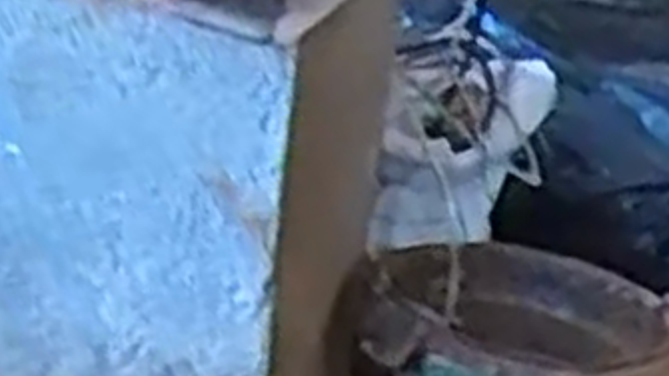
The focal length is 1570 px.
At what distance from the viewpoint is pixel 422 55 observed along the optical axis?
1463 millimetres

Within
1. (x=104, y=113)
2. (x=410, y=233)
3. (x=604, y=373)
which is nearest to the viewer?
(x=104, y=113)

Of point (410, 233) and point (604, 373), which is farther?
point (410, 233)

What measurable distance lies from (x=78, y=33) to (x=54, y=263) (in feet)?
0.522

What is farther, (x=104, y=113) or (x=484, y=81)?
(x=484, y=81)

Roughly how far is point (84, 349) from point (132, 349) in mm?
35

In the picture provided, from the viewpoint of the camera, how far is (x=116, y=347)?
1072 mm

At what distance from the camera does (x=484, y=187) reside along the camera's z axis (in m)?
1.390

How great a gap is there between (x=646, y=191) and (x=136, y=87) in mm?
780

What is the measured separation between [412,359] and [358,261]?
0.162 meters

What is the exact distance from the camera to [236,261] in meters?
1.025

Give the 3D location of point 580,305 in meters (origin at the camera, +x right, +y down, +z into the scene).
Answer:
(0.206, 0.098, 1.331)

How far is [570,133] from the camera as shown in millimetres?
1636

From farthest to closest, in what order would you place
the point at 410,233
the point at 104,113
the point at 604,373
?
the point at 410,233 → the point at 604,373 → the point at 104,113

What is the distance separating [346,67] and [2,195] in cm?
26.2

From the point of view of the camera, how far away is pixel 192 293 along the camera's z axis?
3.427 ft

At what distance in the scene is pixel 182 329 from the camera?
105.6cm

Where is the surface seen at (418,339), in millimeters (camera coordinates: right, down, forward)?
(61, 111, 1154)

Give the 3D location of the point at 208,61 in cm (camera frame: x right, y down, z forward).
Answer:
(-7.9, -7.9, 98.4)

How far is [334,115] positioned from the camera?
1150 mm

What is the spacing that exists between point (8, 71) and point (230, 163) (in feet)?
0.524

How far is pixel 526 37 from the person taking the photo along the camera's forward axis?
1.844 m
